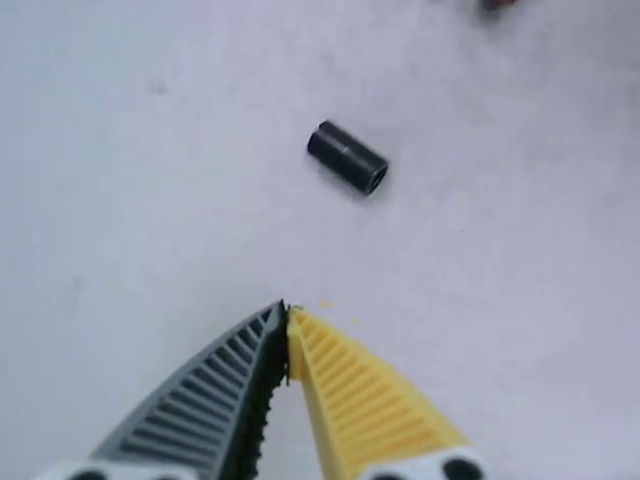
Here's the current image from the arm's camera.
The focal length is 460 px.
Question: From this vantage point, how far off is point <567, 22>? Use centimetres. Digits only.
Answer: 17.8

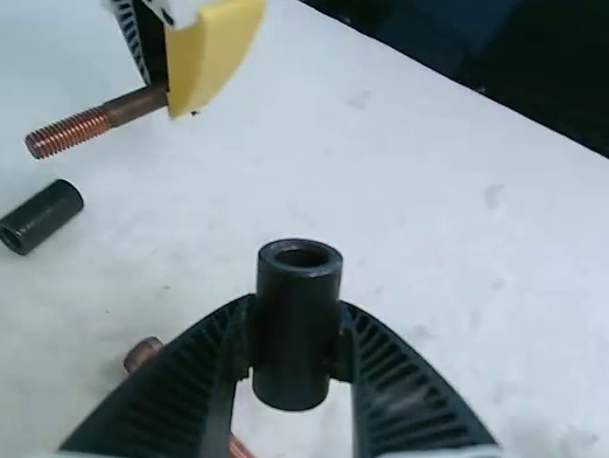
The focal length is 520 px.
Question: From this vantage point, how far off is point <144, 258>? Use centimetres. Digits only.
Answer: 24.1

